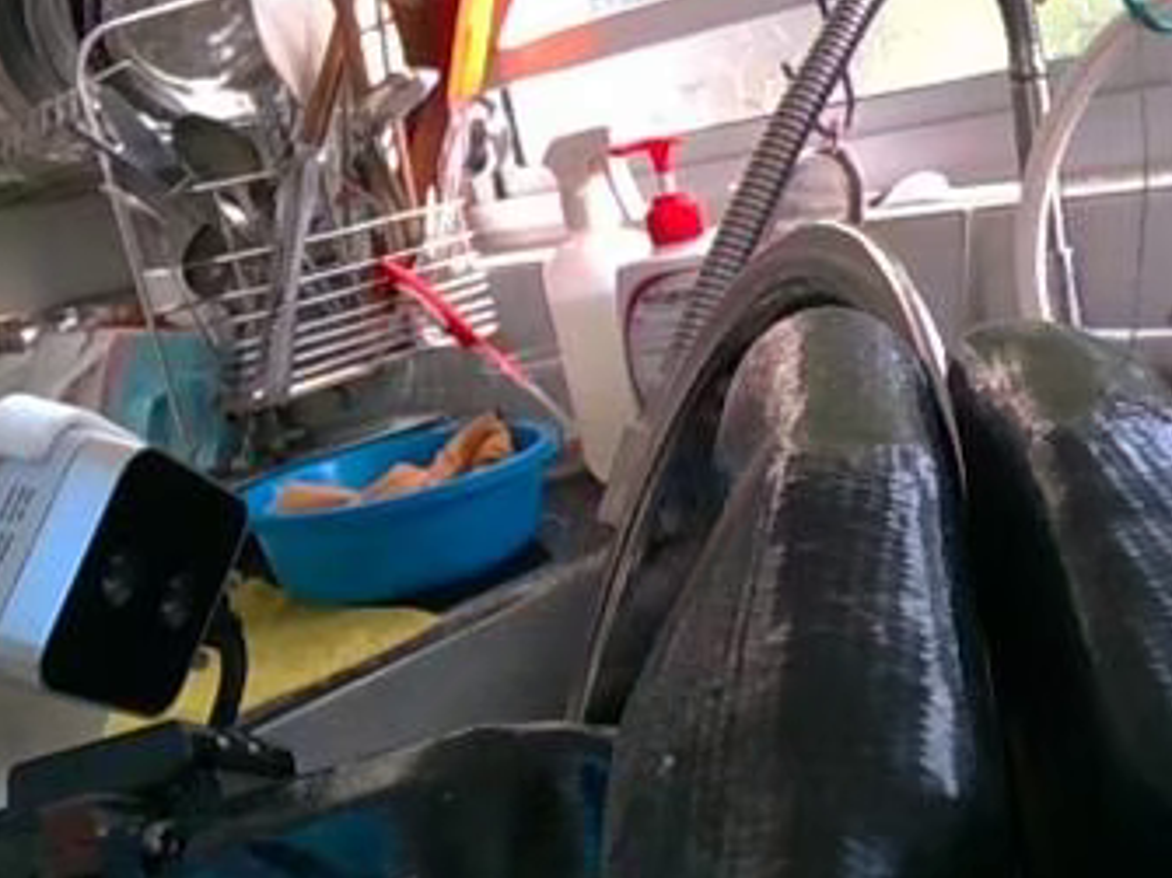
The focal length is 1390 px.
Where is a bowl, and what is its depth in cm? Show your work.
Location: (439, 536)
Edge pixels: (266, 557), (547, 472)
Span in the image = √((547 − 266)² + (557 − 472)²) = 294 px
Physical span ≈ 13.9 cm
Distance = focal length × physical span / span in the image = 1390 × 13.9 / 294 = 65.7 cm
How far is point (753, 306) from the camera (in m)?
0.16
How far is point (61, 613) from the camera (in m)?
0.21
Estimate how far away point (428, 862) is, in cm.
18.1
